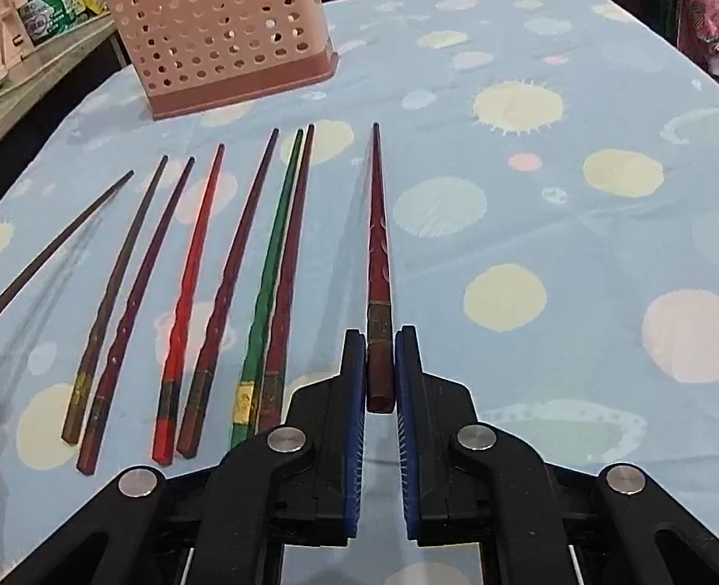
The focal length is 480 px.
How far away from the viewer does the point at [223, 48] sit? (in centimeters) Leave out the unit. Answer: 35.7
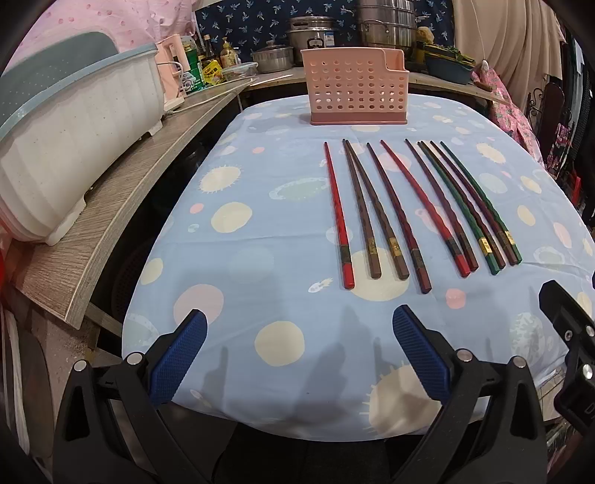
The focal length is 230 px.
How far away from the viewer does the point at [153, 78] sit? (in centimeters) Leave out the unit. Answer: 27.6
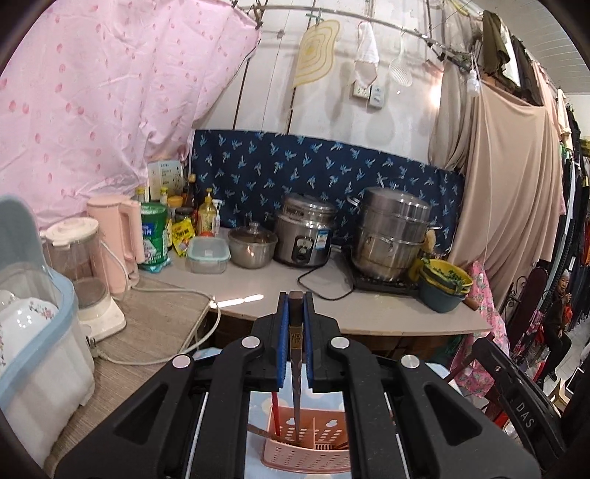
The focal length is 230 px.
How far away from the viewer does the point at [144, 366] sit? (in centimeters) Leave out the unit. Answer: 30.1
